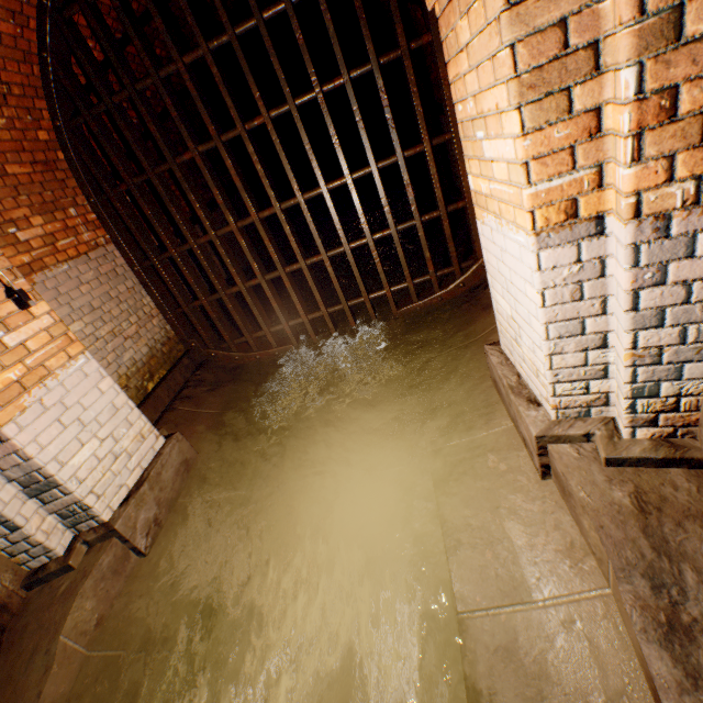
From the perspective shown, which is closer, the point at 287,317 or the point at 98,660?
the point at 98,660

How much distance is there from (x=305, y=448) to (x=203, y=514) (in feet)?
3.41

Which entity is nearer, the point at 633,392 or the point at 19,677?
the point at 633,392

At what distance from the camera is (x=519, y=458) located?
7.64 feet

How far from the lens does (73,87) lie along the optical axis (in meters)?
3.65

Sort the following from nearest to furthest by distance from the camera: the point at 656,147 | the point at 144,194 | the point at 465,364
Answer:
the point at 656,147 < the point at 465,364 < the point at 144,194

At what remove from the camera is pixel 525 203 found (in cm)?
144

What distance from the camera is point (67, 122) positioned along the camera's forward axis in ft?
12.6

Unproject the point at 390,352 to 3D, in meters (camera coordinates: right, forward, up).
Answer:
(0.49, 4.43, -0.01)

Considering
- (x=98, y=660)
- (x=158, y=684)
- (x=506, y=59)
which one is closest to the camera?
(x=506, y=59)

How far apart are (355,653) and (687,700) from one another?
4.65 feet

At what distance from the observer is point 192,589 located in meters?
2.47

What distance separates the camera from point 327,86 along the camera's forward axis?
3580 millimetres

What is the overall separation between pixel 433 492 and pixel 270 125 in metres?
3.89

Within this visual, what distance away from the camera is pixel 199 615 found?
7.58 feet

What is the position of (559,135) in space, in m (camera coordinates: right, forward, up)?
(0.76, 1.28, 0.79)

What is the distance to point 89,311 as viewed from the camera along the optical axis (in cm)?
383

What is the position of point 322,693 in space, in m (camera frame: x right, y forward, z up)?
(-0.15, 1.83, -1.78)

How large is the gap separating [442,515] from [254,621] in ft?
4.56

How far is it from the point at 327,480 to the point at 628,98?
292cm

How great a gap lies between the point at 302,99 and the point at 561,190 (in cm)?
330

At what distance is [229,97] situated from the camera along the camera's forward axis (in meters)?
3.61

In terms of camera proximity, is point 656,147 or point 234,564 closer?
point 656,147
